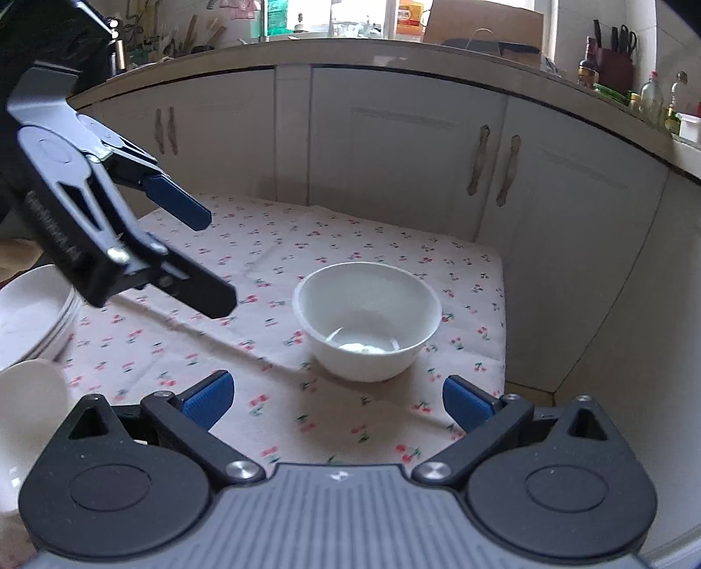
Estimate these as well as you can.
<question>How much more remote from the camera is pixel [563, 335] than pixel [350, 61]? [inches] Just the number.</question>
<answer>7.1</answer>
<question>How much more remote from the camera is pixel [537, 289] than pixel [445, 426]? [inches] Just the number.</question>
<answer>16.1</answer>
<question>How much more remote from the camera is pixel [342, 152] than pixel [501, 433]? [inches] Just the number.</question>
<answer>22.1</answer>
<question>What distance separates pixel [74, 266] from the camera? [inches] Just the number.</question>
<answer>2.6</answer>
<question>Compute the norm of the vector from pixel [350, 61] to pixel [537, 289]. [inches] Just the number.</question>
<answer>23.6</answer>
